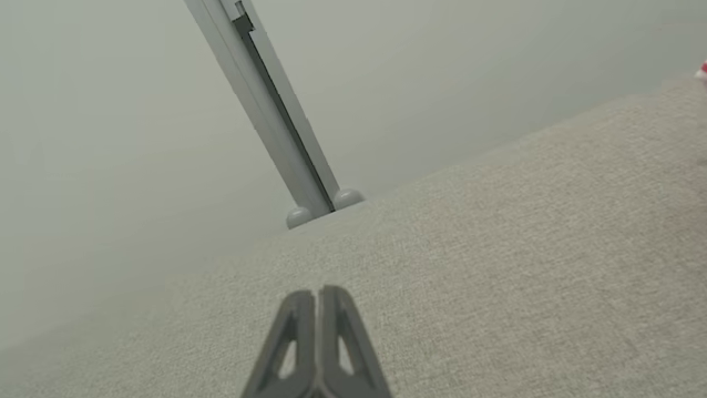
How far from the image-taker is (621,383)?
183 millimetres

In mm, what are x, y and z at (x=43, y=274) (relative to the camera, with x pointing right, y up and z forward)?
(-444, -107, 742)

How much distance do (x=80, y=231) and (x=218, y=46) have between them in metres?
0.318

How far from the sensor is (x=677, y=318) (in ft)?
0.648

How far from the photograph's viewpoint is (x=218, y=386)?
26.0 centimetres

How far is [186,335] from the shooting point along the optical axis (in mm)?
318

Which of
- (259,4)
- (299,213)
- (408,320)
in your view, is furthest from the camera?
(299,213)

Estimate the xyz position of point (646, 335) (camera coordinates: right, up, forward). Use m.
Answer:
(0.102, -0.048, 0.196)

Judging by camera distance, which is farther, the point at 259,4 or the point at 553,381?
the point at 259,4

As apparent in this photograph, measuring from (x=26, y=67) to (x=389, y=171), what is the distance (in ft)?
1.484

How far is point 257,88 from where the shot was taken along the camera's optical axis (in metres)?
0.656

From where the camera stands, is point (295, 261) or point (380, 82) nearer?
point (295, 261)

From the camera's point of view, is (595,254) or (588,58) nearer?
(595,254)

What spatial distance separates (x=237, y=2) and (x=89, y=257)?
0.401m

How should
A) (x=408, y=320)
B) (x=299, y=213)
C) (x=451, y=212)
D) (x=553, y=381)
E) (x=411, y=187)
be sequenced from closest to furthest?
1. (x=553, y=381)
2. (x=408, y=320)
3. (x=451, y=212)
4. (x=411, y=187)
5. (x=299, y=213)

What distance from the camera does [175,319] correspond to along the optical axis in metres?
0.345

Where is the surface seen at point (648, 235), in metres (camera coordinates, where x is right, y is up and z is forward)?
(0.124, -0.016, 0.240)

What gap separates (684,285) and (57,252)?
747mm

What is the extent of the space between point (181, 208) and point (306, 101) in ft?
0.723

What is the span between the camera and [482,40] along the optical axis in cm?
63.2

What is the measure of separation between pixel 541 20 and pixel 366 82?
0.196 meters

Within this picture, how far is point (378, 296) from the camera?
0.905 feet

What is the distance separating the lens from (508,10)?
620 millimetres
